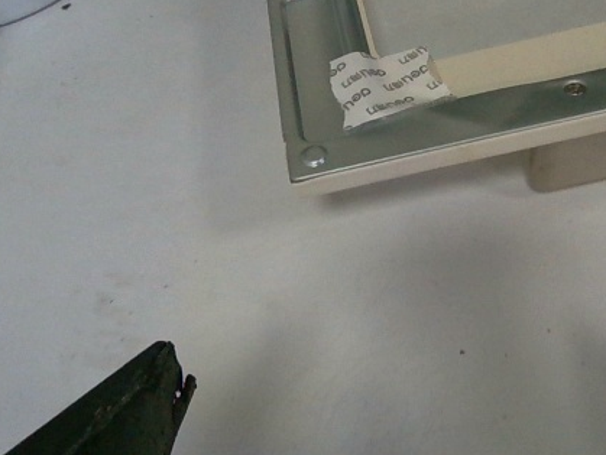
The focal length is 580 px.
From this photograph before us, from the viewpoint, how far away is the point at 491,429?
14.9 centimetres

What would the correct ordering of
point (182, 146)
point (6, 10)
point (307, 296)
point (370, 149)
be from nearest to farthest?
point (370, 149) < point (307, 296) < point (182, 146) < point (6, 10)

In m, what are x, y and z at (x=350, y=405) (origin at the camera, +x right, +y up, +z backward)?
(0.014, -0.051, -0.162)

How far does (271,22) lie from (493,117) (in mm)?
87

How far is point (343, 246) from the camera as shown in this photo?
194 millimetres

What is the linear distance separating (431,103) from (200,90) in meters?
0.126

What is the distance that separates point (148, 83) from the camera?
0.876ft

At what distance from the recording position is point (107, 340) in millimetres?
193

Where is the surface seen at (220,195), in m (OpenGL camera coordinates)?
(-0.030, 0.012, -0.218)

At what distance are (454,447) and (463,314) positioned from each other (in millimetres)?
40

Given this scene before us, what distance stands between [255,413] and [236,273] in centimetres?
5.0

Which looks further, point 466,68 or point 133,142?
point 133,142

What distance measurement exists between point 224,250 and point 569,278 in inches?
4.46

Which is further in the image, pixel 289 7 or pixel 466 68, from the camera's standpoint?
pixel 289 7

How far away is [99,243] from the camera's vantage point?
0.218 m

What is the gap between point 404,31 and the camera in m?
0.245

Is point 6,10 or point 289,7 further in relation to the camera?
point 6,10

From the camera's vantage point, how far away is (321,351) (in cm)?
17.4

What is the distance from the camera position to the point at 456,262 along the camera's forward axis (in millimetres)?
181

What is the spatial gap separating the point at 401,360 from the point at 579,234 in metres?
0.070

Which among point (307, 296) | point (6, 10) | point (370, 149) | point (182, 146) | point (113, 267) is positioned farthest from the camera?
point (6, 10)

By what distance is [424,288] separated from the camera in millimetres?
178

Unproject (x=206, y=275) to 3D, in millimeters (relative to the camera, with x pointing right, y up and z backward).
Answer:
(-33, -16, -199)
